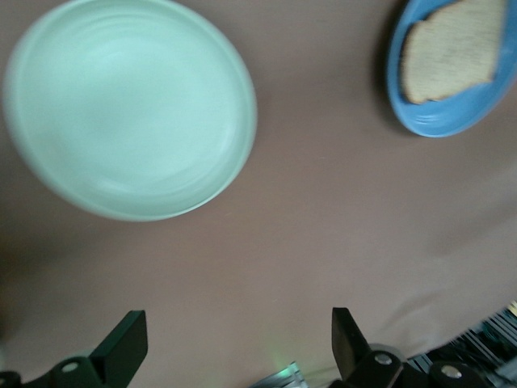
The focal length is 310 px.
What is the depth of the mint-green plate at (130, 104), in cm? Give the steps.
Physical size ≈ 21.9 cm
Opposite edges: (5, 110), (255, 110)
Apparent size = 255 - 5 = 250 px
Depth = focal length * physical size / apparent size = 310 * 21.9 / 250 = 27.2 cm
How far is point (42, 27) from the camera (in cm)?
23.0
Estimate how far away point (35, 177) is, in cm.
29.5
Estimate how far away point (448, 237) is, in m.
0.56
